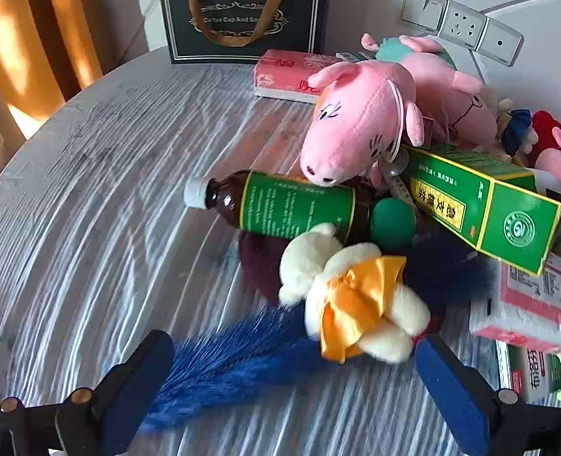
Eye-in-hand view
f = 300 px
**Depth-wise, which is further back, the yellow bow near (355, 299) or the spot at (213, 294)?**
the spot at (213, 294)

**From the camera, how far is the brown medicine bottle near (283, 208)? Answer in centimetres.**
21.8 cm

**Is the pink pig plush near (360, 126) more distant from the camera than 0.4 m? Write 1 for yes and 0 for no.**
0

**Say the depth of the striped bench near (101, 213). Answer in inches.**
11.1 in

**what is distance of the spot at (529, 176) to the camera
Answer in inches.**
6.1 in

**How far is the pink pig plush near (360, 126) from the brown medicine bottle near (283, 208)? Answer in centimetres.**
8.1 cm

